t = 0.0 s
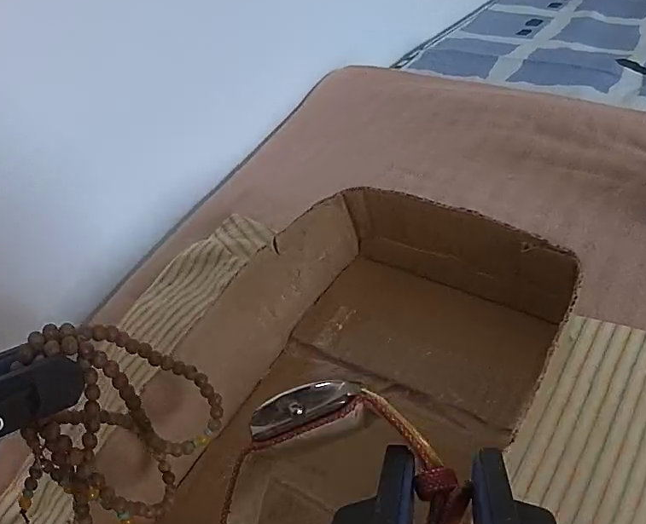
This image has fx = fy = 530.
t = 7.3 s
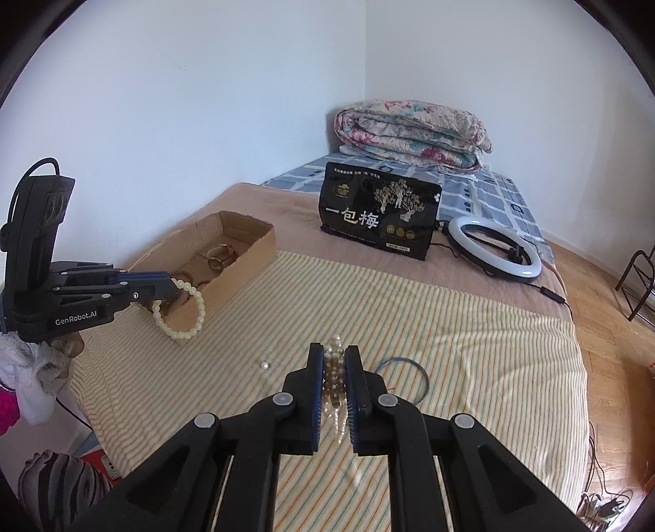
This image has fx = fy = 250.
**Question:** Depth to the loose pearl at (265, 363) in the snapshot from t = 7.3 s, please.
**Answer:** ~29.7 cm

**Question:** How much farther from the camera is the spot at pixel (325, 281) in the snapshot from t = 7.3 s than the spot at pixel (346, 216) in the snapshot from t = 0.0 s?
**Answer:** 6.5 cm

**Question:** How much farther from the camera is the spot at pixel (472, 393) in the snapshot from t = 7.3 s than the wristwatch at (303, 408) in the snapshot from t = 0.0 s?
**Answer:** 12.2 cm

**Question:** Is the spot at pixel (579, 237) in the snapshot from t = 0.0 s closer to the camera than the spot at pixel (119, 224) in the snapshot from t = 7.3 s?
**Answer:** Yes

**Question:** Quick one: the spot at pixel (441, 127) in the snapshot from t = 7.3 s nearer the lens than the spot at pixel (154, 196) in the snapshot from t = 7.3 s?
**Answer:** No

